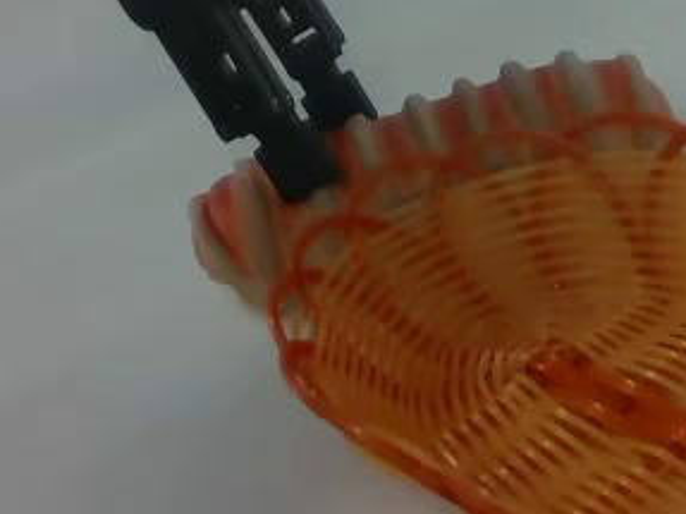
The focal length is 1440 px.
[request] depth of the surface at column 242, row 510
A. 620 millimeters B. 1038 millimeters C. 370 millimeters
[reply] C.
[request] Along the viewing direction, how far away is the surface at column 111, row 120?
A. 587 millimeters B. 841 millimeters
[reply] A.
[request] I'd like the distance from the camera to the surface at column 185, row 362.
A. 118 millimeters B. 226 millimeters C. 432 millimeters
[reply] C.
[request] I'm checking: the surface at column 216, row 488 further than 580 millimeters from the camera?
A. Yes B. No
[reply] B.
